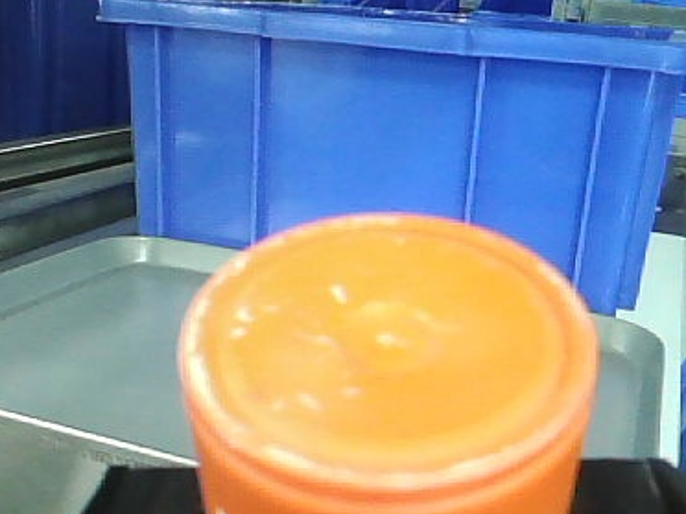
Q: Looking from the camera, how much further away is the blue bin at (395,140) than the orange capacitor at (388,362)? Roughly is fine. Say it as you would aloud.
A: forty-five centimetres
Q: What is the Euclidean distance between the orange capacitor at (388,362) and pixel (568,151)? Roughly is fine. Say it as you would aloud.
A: forty-four centimetres
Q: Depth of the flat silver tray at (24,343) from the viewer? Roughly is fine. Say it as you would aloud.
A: forty-seven centimetres
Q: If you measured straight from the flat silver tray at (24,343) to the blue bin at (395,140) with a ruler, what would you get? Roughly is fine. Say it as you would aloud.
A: twenty-three centimetres
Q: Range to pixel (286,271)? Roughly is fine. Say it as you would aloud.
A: ten centimetres
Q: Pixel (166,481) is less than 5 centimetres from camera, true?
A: nope
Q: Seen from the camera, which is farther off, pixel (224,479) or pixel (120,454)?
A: pixel (120,454)
